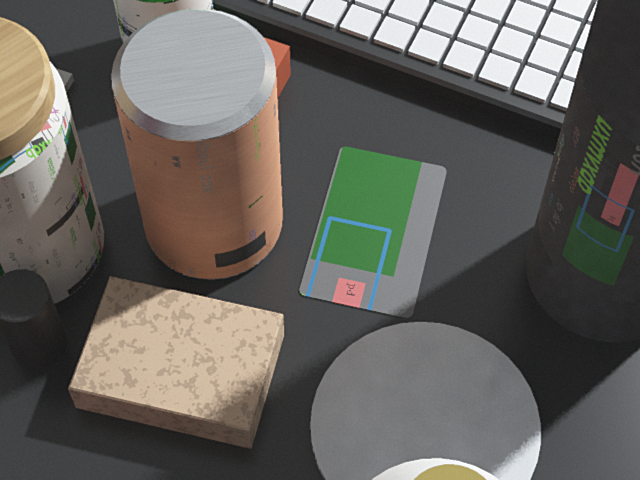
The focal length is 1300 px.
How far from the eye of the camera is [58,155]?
524mm

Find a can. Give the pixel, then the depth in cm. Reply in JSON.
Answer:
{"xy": [202, 140], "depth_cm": 50.9}

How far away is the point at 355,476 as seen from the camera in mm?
558

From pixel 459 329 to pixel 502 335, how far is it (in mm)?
20

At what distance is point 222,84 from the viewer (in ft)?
1.695

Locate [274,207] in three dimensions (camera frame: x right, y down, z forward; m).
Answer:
(-0.021, -0.015, 0.589)

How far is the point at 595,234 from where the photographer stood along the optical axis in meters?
0.527

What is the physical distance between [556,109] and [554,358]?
0.425 feet

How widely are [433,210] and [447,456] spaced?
127 millimetres

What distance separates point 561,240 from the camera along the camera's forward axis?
0.552m

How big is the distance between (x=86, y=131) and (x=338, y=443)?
20.9 cm

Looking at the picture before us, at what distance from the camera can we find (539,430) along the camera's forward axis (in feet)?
1.867

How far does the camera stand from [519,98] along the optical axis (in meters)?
0.647

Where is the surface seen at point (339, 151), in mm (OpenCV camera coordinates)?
(10, -44, 646)

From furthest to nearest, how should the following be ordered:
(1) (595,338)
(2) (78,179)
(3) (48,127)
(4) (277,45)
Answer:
(4) (277,45), (1) (595,338), (2) (78,179), (3) (48,127)

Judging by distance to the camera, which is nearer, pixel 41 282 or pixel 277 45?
pixel 41 282

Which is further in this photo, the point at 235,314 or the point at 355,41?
the point at 355,41

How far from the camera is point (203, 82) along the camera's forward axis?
51.7cm
